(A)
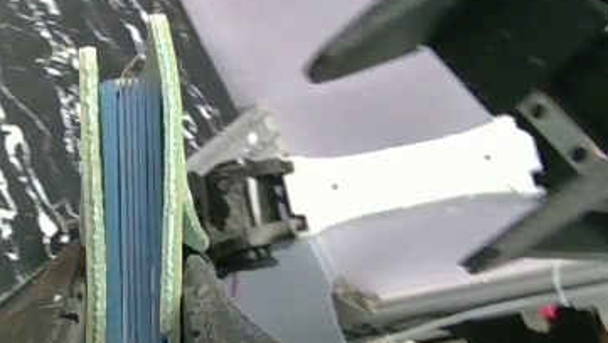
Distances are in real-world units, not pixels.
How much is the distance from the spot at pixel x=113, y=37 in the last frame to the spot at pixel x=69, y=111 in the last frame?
4.7 inches
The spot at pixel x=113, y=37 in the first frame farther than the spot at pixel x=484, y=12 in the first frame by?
17.0 inches
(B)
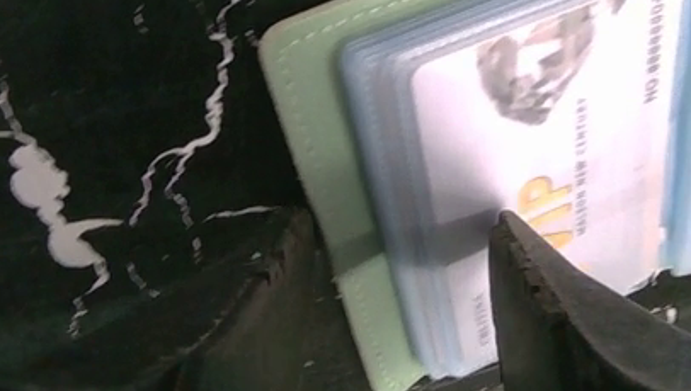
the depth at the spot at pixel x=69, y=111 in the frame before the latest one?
24.2 inches
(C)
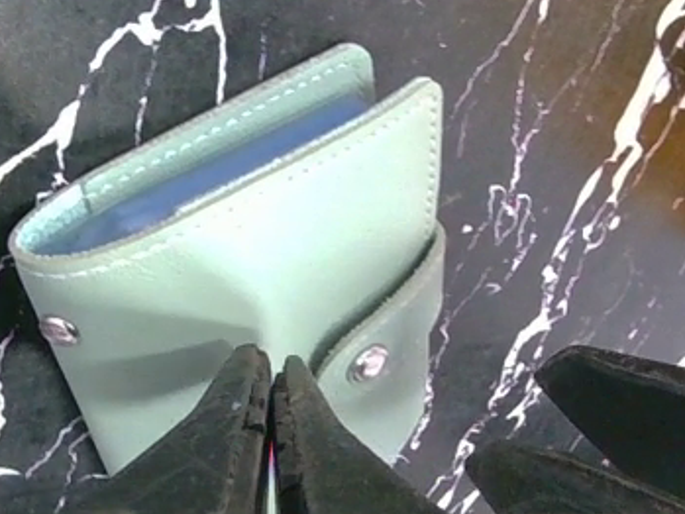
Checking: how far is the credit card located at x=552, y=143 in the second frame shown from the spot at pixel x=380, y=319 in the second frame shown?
2.3 inches
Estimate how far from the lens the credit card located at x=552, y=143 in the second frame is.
5.5 inches
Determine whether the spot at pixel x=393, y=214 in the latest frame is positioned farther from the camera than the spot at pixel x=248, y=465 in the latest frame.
yep
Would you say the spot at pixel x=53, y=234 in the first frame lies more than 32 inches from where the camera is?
nope
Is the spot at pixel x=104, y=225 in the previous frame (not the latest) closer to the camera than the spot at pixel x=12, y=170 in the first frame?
yep
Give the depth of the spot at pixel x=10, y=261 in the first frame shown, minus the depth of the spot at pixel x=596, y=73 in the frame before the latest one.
14.9 inches
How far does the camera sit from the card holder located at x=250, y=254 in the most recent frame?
5.4 inches
